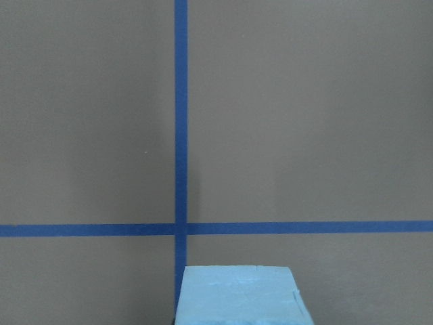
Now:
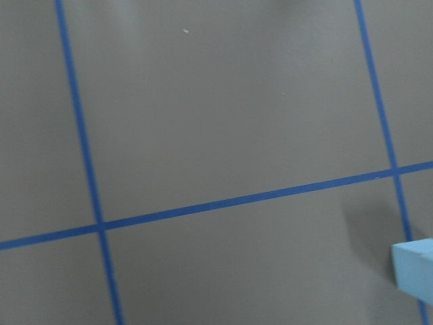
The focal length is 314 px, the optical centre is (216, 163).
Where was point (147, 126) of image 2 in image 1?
[281, 86]
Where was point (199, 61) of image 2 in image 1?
out of view
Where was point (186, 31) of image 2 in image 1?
out of view
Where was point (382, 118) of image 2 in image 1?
out of view
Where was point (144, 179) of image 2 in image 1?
[261, 169]
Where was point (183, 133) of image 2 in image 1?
[333, 107]
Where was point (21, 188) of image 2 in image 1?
[74, 151]
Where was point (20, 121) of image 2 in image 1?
[85, 43]
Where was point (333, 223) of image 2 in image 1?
out of view
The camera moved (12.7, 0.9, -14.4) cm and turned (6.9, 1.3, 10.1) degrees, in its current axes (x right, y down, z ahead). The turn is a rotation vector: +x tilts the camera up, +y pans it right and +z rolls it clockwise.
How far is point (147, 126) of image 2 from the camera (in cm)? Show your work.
Same point in image 1: (281, 86)
Lens distortion: small
Without the rotation = (281, 86) rotated by (-6.9, -1.3, -10.1) degrees = (261, 116)
Disparity in x = 261 - 147 = 114 px
Pixels from centre = 261 - 216 = 45 px
Depth = (focal length * move right - pixels from centre * move ahead) / disparity = (314 * 12.7 - 45 * (-14.4)) / 114 = (3987.8 - (-648)) / 114 = 4635.8 / 114 = 40.7 cm
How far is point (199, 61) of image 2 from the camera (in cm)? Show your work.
Same point in image 1: out of view, so can't triangulate
Estimated depth ~ 41.2 cm
